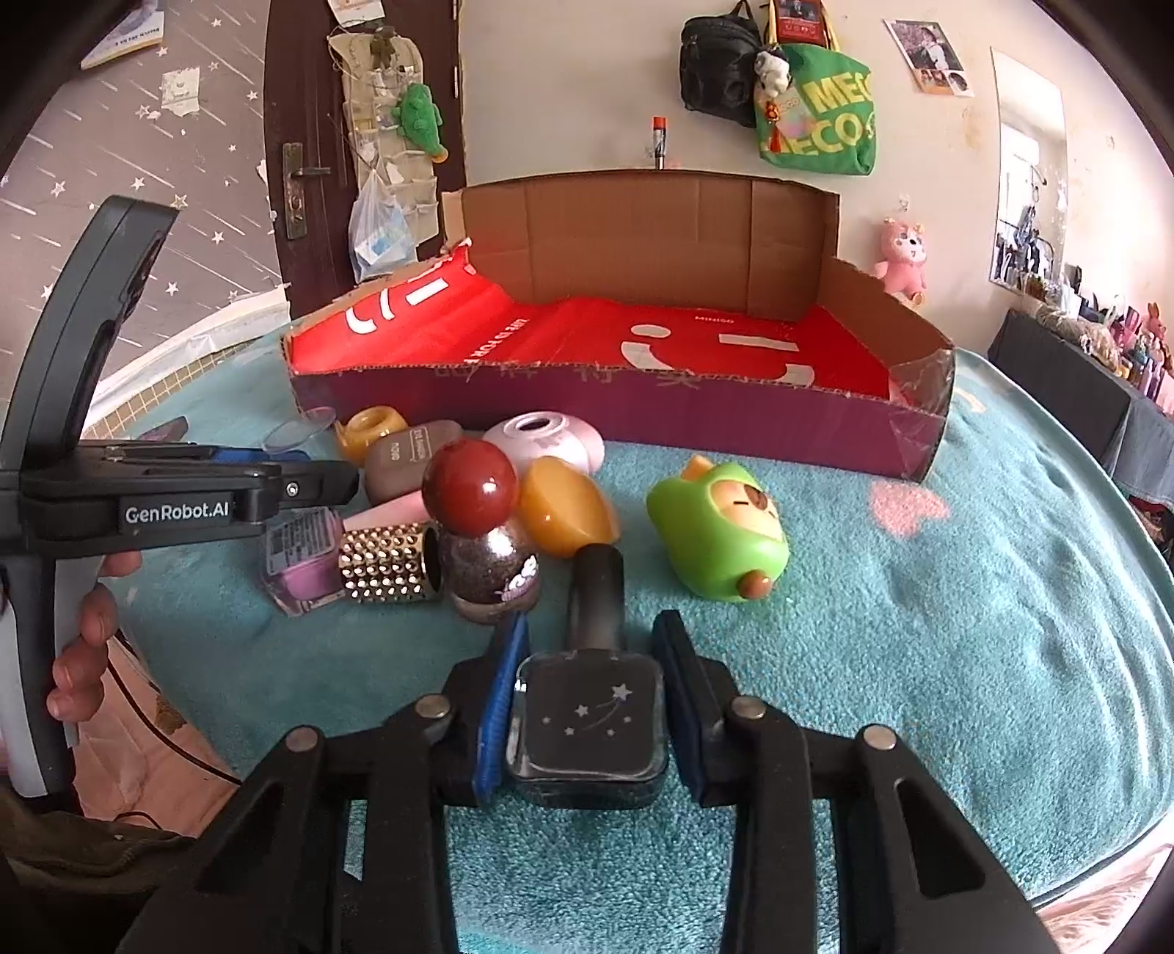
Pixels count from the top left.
Query: Which is closest to the camera between the green toy and the dark bottle? Answer in a sentence.
Result: The dark bottle is in front.
Query: width check, the green toy vs 0.021 metres: is it wider
Write 1 for yes and 0 for no.
Result: 1
